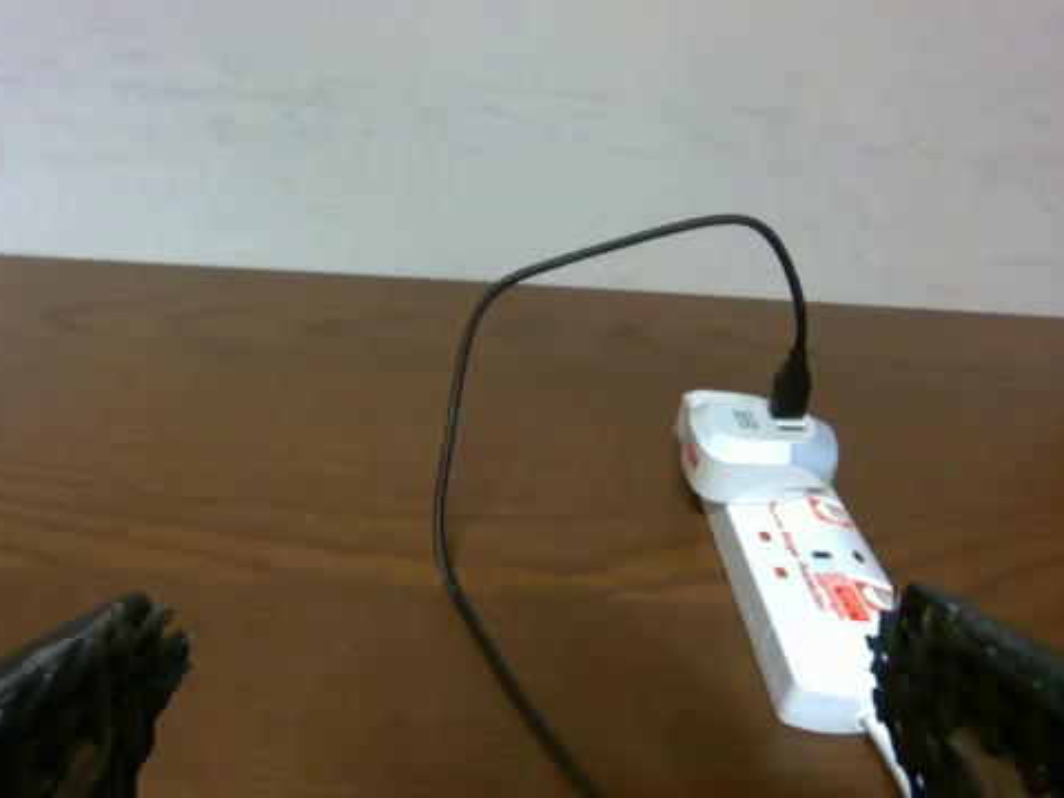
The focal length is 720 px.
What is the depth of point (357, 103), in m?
0.53
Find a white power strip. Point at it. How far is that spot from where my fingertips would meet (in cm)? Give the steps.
Where the fingertips would meet: pixel (510, 659), depth ~ 9.5 cm
White power strip: pixel (812, 586), depth ~ 29.9 cm
Ahead = object depth - fingertip depth = 29.9 - 9.5 = 20.4 cm
Right of the fingertips ~ 12.6 cm
Down from the fingertips ~ 4.5 cm
Straight-line distance = sqrt(ahead**2 + right**2 + down**2) = sqrt(20.4**2 + 12.6**2 + 4.5**2) = 24.4 cm
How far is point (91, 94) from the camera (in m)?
0.54
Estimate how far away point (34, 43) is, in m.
0.52
